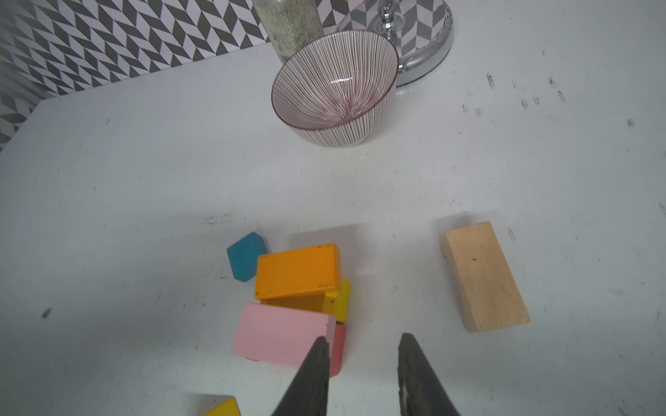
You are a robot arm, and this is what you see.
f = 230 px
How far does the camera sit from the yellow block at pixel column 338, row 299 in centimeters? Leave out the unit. 15.8
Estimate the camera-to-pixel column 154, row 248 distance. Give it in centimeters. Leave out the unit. 25.0
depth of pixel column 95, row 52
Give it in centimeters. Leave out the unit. 38.6
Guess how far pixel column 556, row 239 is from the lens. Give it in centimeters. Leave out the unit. 16.5
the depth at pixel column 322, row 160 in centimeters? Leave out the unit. 24.3
